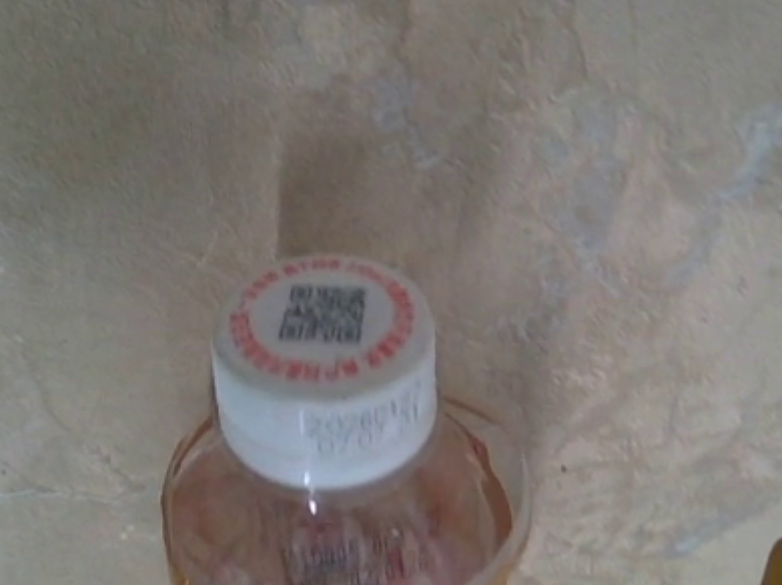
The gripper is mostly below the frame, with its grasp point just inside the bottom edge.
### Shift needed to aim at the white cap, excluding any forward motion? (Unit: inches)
left by 0.2 inches, up by 0.8 inches

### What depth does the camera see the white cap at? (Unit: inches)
approximately 3.8 inches

